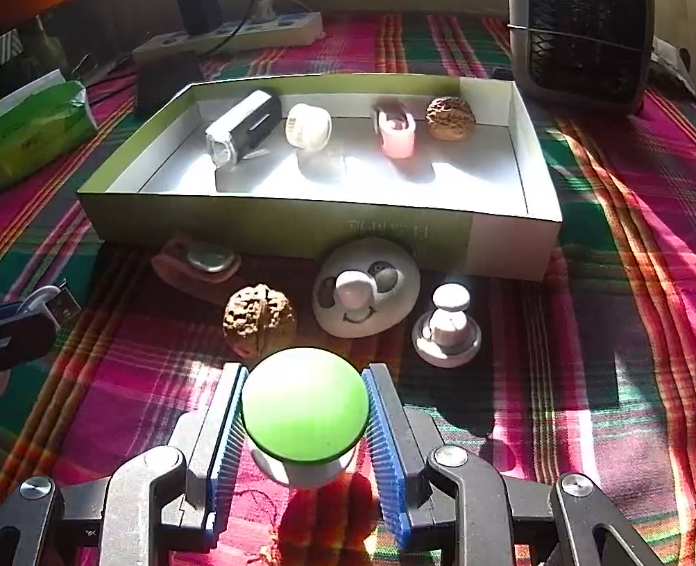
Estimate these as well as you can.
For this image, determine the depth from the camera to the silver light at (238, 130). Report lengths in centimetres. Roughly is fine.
25 centimetres
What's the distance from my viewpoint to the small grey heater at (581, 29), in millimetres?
242 millimetres
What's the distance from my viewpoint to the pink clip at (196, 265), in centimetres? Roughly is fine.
18 centimetres
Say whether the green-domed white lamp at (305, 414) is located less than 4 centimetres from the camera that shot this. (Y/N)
N
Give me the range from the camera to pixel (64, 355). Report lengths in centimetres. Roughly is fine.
17 centimetres
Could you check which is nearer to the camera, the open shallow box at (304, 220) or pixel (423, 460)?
pixel (423, 460)
